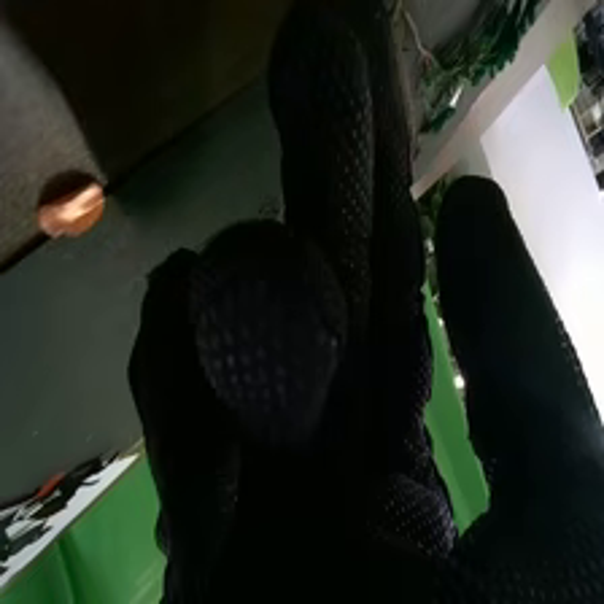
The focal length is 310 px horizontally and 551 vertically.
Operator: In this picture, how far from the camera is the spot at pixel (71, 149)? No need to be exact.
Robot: 0.07 m
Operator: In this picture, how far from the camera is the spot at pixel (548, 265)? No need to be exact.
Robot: 2.39 m
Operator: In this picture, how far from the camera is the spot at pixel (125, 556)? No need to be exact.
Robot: 1.14 m
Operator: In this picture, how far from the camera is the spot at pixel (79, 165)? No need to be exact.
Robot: 0.08 m
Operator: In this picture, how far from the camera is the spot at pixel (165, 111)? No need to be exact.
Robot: 0.09 m
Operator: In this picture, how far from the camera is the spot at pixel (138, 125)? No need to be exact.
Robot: 0.08 m
